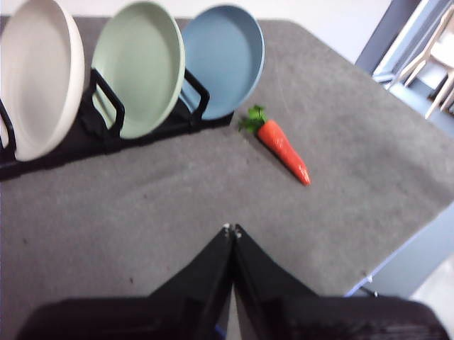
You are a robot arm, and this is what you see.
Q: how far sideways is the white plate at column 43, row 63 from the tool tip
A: From here, 23.7 cm to the left.
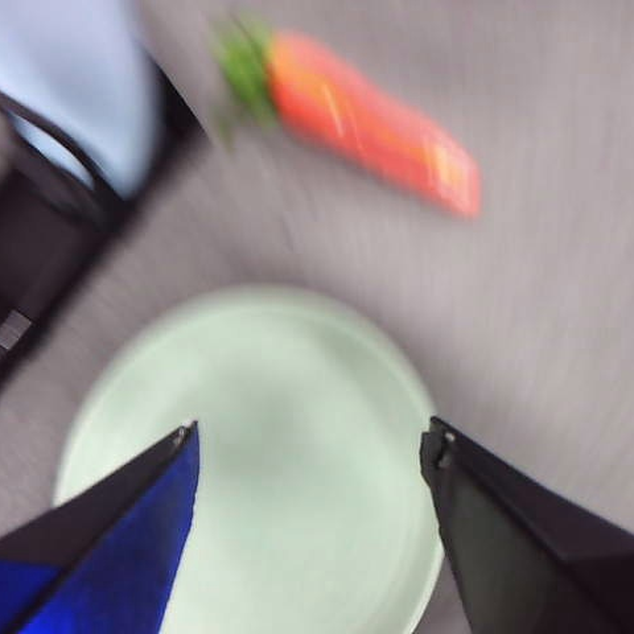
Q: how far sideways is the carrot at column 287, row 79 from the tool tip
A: From here, 1.5 cm to the left.
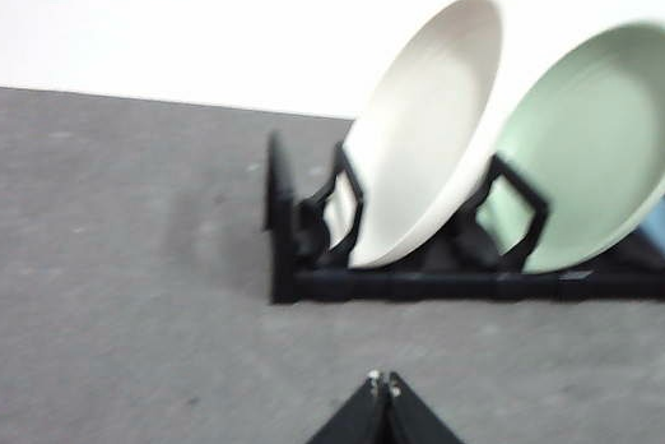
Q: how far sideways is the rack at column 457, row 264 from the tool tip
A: From here, 5.9 cm to the right.
